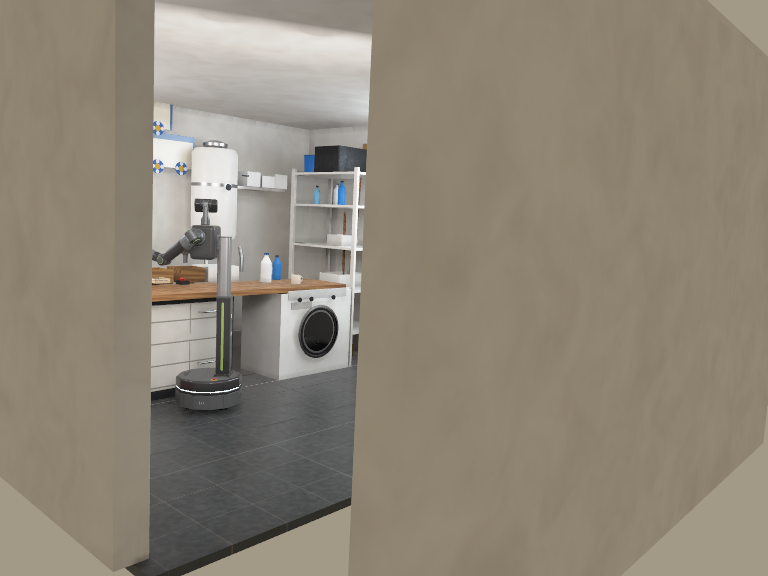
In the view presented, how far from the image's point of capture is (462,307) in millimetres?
1851

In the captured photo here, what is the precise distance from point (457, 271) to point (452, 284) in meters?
0.041

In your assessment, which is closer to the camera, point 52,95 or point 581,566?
point 581,566

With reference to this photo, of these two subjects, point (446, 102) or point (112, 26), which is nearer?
point (446, 102)

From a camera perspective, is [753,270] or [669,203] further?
[753,270]

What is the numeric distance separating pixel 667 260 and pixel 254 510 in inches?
97.36

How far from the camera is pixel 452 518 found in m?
1.928

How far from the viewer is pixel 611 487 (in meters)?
2.838

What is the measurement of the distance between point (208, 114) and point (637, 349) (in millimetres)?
5624

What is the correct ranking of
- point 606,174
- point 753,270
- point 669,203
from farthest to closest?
1. point 753,270
2. point 669,203
3. point 606,174

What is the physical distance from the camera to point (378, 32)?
5.549 ft

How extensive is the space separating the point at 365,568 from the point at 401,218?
0.973 m

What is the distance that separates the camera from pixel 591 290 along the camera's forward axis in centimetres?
247.4

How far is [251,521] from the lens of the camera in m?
3.409

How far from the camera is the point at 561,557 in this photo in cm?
253.0

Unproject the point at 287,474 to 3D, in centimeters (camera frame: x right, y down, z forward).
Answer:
(-59.7, 115.5, 404.6)

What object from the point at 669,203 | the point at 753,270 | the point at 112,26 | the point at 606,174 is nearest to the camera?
the point at 606,174

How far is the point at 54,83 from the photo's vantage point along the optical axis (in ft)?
9.992

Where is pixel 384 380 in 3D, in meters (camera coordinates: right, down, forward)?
(0.001, 0.246, 1.735)

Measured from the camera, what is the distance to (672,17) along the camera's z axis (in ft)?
9.137

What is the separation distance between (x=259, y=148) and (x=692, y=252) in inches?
215.88

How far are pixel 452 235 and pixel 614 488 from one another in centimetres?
170.5

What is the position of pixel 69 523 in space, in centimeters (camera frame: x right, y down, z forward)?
(-152.5, 114.2, 316.8)
